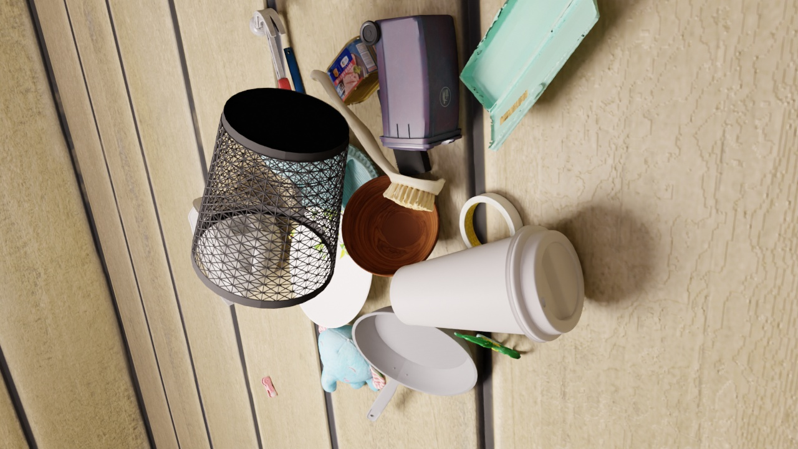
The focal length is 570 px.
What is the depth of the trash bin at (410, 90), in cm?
72.7
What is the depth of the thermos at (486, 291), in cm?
69.8
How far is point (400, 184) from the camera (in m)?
0.766
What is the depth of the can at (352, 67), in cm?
83.2
